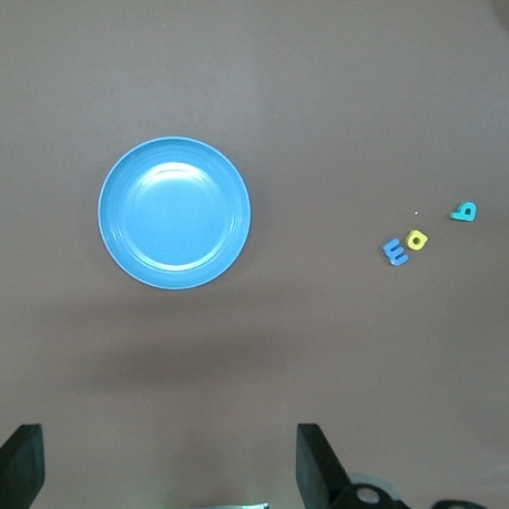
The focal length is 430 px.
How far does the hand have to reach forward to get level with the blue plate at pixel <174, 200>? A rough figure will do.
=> 42 cm along the approach axis.
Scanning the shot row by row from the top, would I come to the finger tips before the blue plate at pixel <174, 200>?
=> No.
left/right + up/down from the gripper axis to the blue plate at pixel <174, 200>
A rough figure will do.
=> Shift 2 cm to the left and 12 cm up.
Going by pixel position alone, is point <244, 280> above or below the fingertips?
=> In the image, point <244, 280> is above the fingertips.
